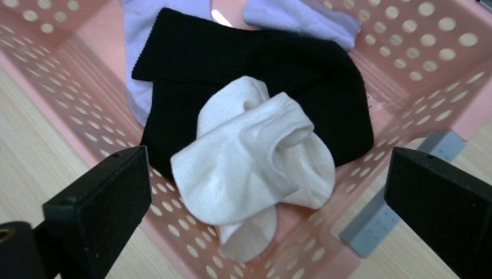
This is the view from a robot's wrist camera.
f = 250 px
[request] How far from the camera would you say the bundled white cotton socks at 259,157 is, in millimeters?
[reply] Roughly 147 millimeters
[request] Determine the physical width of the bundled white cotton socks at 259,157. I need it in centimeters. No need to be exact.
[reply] Roughly 9 centimeters
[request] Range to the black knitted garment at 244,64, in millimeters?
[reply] Roughly 192 millimeters
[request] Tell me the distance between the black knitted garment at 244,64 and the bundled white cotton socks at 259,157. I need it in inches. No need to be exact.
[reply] Roughly 3 inches
